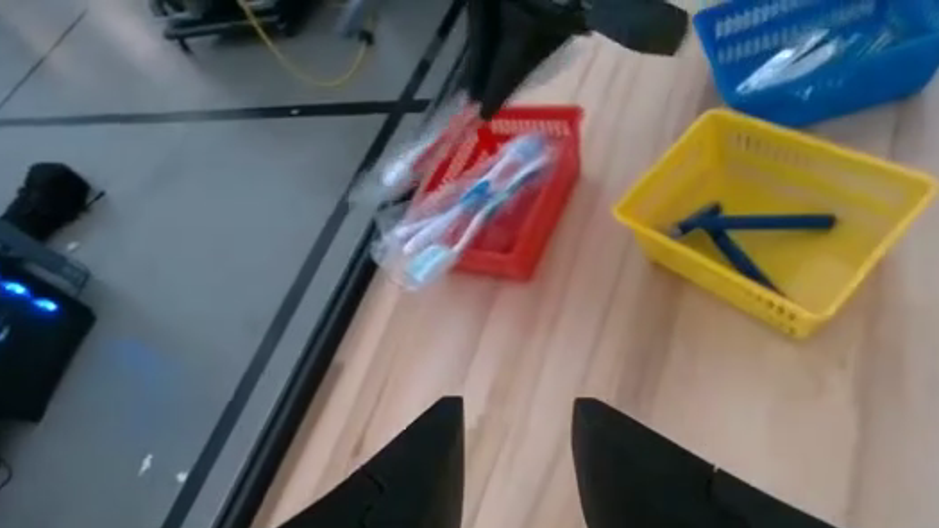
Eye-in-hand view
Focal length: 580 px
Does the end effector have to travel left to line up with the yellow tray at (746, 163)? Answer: No.
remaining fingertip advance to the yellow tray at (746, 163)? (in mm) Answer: About 336 millimeters.
